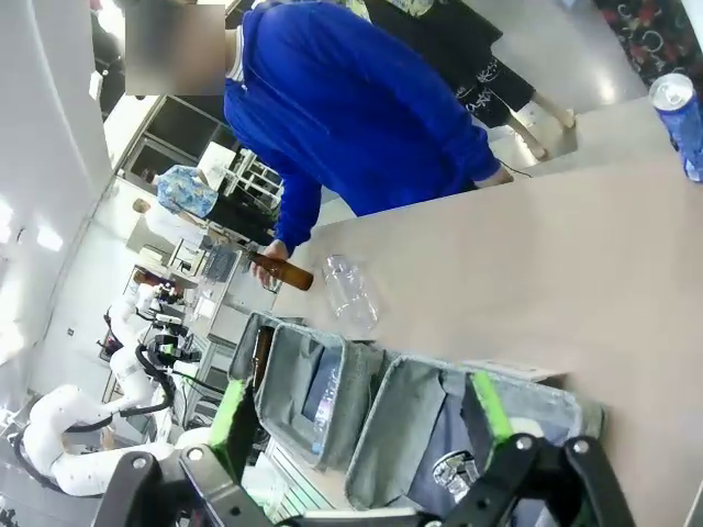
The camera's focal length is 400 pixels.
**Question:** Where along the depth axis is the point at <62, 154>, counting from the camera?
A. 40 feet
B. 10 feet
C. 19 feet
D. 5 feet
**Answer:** B.

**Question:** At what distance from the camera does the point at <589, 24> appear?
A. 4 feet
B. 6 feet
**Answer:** B.

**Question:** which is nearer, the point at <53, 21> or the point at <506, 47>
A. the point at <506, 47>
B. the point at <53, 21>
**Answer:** B.

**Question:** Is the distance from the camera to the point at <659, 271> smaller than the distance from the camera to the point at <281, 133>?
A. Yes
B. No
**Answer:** A.

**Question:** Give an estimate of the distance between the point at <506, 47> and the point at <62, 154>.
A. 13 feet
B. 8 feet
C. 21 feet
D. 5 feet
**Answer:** A.

